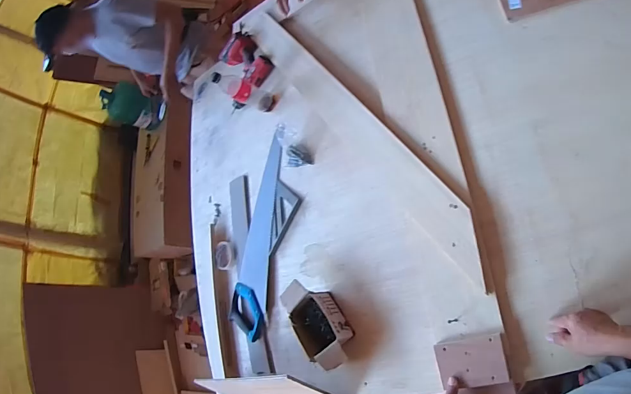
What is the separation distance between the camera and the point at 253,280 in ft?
3.68

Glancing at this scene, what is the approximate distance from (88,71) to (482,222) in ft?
10.69

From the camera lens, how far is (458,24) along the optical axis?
86.5 centimetres

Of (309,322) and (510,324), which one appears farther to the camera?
(309,322)

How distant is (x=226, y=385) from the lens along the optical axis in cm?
99.7

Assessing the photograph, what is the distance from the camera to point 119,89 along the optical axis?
231.8 centimetres

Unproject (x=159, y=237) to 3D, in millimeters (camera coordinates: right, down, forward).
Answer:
(-971, 246, 2279)

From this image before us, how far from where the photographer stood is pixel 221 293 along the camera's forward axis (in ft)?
4.04

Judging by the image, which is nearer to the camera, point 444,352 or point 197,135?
point 444,352

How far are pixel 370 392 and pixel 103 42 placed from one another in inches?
62.64

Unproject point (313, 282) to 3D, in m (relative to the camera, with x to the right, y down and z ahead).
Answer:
(-0.011, 0.218, 1.001)

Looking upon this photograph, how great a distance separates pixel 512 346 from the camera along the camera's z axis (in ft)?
2.20

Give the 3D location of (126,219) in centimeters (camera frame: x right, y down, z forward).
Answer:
(-164.7, 19.8, 310.3)

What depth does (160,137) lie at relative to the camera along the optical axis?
2525 mm

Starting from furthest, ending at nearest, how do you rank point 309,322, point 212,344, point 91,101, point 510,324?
point 91,101 > point 212,344 > point 309,322 > point 510,324

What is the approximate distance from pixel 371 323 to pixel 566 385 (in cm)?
46.6

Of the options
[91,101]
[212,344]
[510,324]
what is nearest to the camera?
[510,324]

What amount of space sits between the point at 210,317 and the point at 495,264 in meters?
0.89

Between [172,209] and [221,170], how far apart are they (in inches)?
47.90

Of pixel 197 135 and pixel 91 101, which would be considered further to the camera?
pixel 91 101

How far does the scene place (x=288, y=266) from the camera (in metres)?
1.07

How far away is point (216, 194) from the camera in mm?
1329

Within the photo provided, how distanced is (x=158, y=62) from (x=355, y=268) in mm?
1223
